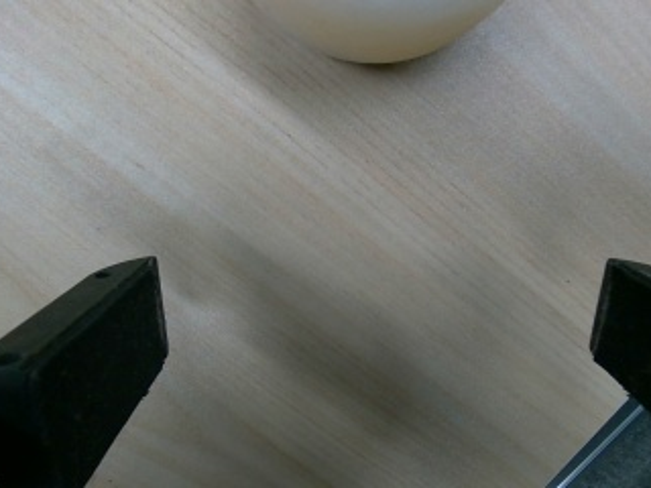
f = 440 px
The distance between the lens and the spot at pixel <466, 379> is 13.0 centimetres.
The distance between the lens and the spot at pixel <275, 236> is 11.8 centimetres.
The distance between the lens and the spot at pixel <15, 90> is 10.7 centimetres.
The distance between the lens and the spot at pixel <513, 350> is 12.8 centimetres.
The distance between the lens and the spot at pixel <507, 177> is 11.6 centimetres.
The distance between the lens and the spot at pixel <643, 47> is 10.9 centimetres.
